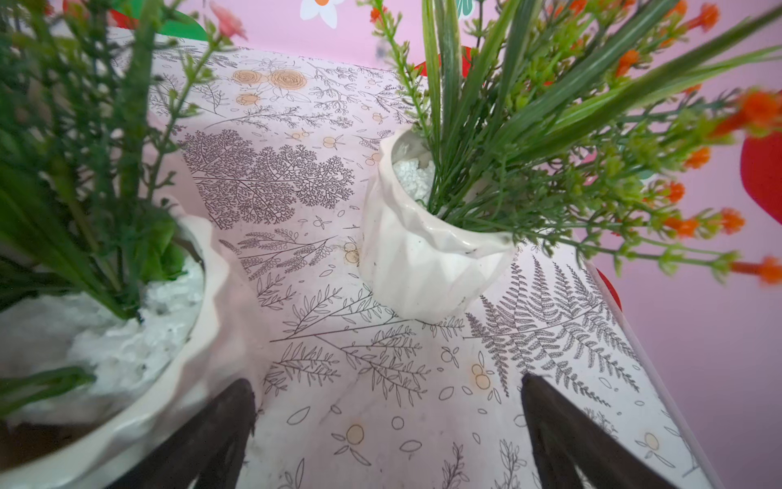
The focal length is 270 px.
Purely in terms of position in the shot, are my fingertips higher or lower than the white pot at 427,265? Lower
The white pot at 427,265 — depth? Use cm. About 13.1 centimeters
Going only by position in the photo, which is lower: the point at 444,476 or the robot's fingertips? The point at 444,476
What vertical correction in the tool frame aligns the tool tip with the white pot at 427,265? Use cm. Up: 1.9 centimeters
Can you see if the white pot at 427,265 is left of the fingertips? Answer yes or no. No
